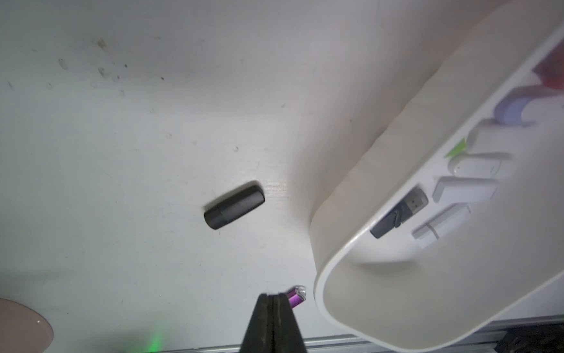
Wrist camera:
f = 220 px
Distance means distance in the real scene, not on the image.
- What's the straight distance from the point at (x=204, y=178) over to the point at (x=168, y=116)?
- ~48 millimeters
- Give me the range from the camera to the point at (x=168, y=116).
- ~146 millimeters
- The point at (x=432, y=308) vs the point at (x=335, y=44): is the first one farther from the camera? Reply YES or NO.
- YES
